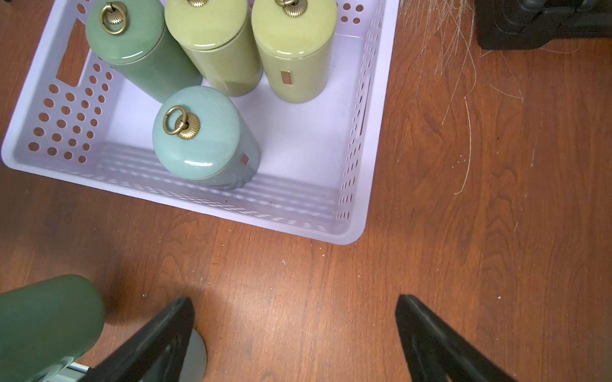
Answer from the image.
### To land on the yellow-green tea canister located at x=294, y=25, should the basket located at x=77, y=137 move up or down on screen? Format: JSON
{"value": "up"}

### Which sideways direction, as seen in the image, moves the gripper toward the basket located at x=77, y=137? Format: JSON
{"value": "left"}

### The basket located at x=77, y=137 is the target. Which way does the blue-green tea canister located at x=205, y=144 have to move in the image to reach it, right or left? Format: JSON
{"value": "left"}

